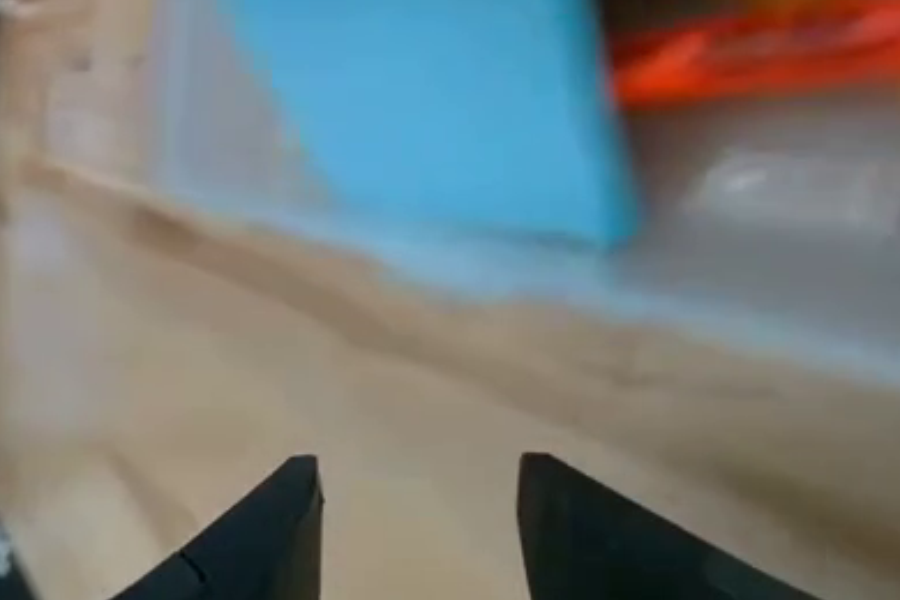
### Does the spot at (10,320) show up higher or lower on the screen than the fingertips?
higher

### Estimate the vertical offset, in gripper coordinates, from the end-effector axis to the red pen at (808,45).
0.060 m up

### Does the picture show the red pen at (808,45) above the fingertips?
yes

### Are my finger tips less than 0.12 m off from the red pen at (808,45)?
yes

